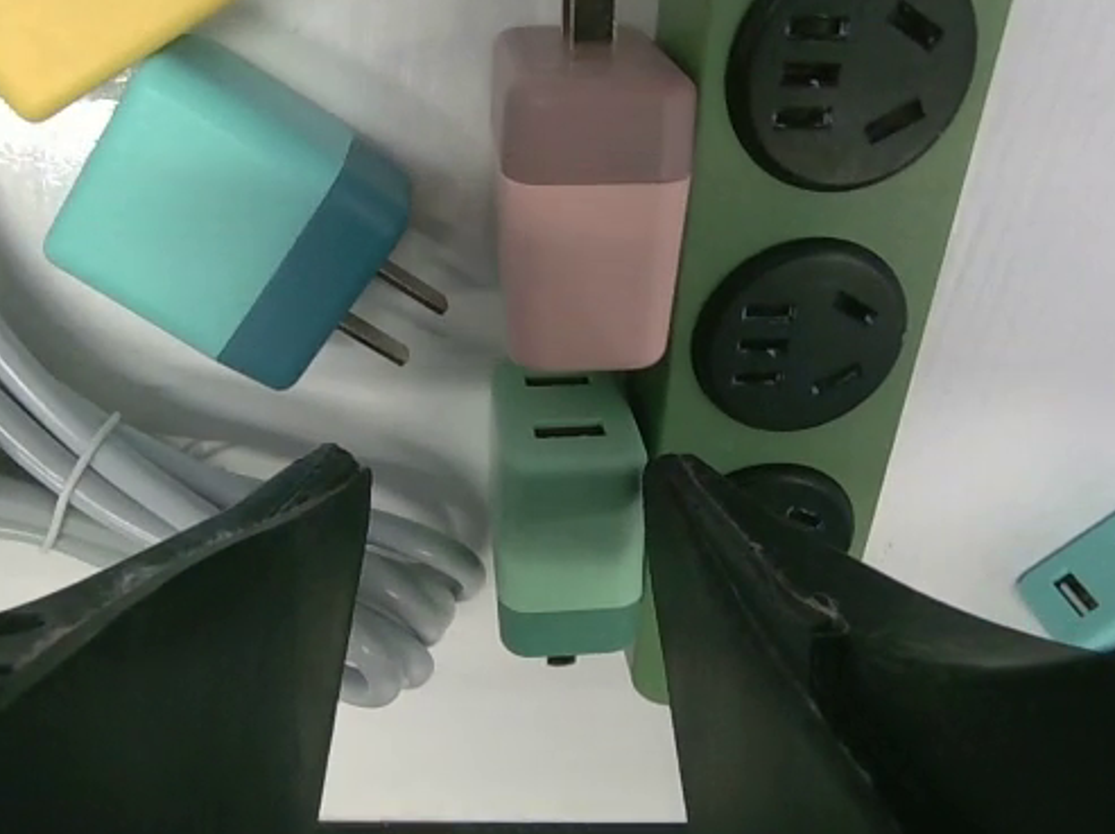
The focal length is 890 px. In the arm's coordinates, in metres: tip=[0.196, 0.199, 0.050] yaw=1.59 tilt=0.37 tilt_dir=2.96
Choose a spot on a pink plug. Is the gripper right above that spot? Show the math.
Pink plug: pixel (593, 105)
Spot straight below the gripper: (502, 455)
Gap right in the picture ≈ 0.012 m
Gap up in the picture ≈ 0.061 m
Picture right, in the arm's axes = (cos(yaw), sin(yaw)) = (cos(1.59), sin(1.59)) = (-0.019, 1.000)
Picture up, in the arm's axes = (-sin(yaw), cos(yaw)) = (-1.000, -0.019)
Move = gap right * picture right + gap up * picture up = 0.012 * (-0.019, 1.000) + 0.061 * (-1.000, -0.019) = (-0.061, 0.011) m
New position = tip + move = (0.196, 0.199) + (-0.061, 0.011) = (0.135, 0.210) m
Distance to move = sqrt((-0.061)^2 + 0.011^2) = 0.062 m
Lined up (within 0.02 m)? 0.062 >= 0.02, so no
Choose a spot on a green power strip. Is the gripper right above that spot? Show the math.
Green power strip: pixel (828, 163)
Spot straight below the gripper: (502, 455)
Gap right in the picture ≈ 0.050 m
Gap up in the picture ≈ 0.049 m
Picture right, in the arm's axes = (cos(yaw), sin(yaw)) = (cos(1.59), sin(1.59)) = (-0.019, 1.000)
Picture up, in the arm's axes = (-sin(yaw), cos(yaw)) = (-1.000, -0.019)
Move = gap right * picture right + gap up * picture up = 0.050 * (-0.019, 1.000) + 0.049 * (-1.000, -0.019) = (-0.050, 0.049) m
New position = tip + move = (0.196, 0.199) + (-0.050, 0.049) = (0.146, 0.248) m
Distance to move = sqrt((-0.050)^2 + 0.049^2) = 0.070 m
Lined up (within 0.02 m)? 0.070 >= 0.02, so no
